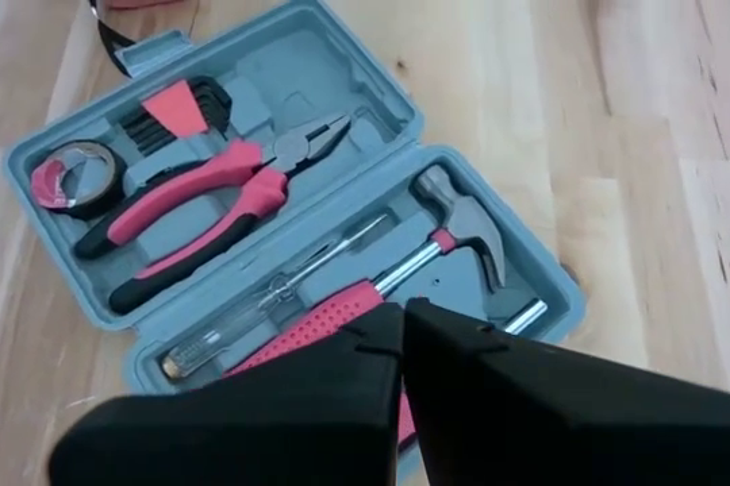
Query: Which half of the picture would contain the tape roll near column 85, row 207, left or right, after a flip that keeps the top and bottom edges where they are?
Result: right
Query: Which side edge of the image is the screwdriver near column 189, row 355 not close to, left or right?
Result: right
